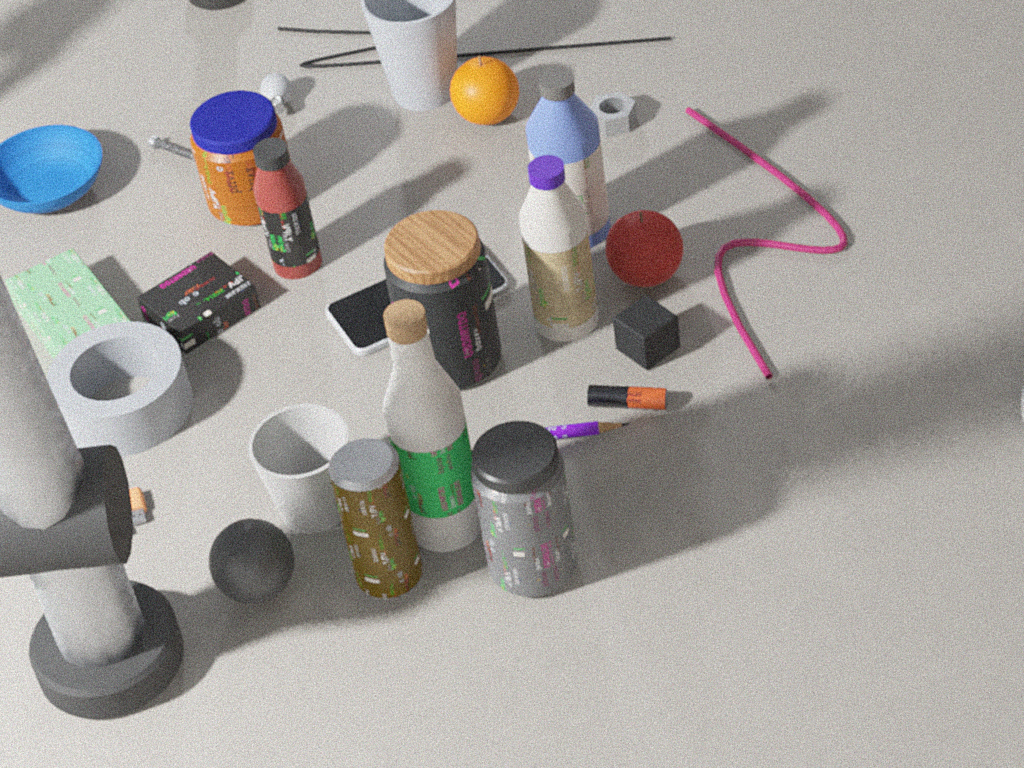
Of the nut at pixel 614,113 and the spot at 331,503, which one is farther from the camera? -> the nut at pixel 614,113
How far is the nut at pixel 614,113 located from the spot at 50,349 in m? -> Roughly 0.57 m in a straight line.
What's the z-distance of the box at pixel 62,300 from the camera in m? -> The box at pixel 62,300 sits about 2.01 m away.
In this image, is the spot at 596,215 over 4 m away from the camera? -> Nope.
